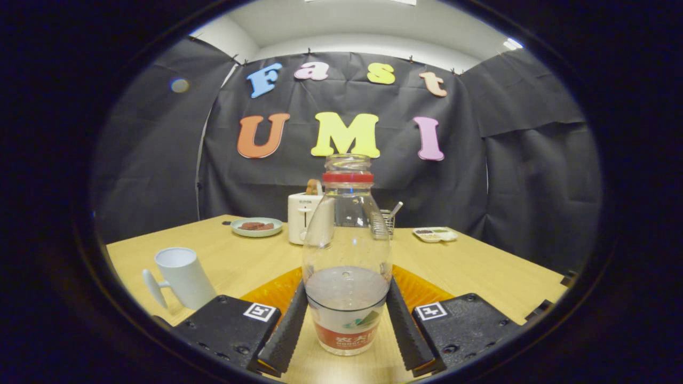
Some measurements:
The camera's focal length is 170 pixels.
<question>For the surface at (347, 308) and the surface at (443, 186), whose distance to the camera is larger?
(1) the surface at (347, 308)
(2) the surface at (443, 186)</question>
<answer>2</answer>
<question>closer to camera: the surface at (491, 229) or the surface at (373, 226)?
(1) the surface at (373, 226)
(2) the surface at (491, 229)</question>
<answer>1</answer>
<question>hey which is further back, the surface at (372, 154) or the surface at (224, 277)
(1) the surface at (224, 277)
(2) the surface at (372, 154)</question>
<answer>2</answer>
<question>Report the depth value at the surface at (438, 157).
(1) 20.1 inches
(2) 31.7 inches
(3) 12.8 inches
(4) 8.1 inches</question>
<answer>2</answer>
<question>Report the point-to-point distance between the surface at (373, 226) and the surface at (224, 277).
(1) 11.8 inches
(2) 3.9 inches
(3) 2.2 inches
(4) 6.8 inches</question>
<answer>1</answer>
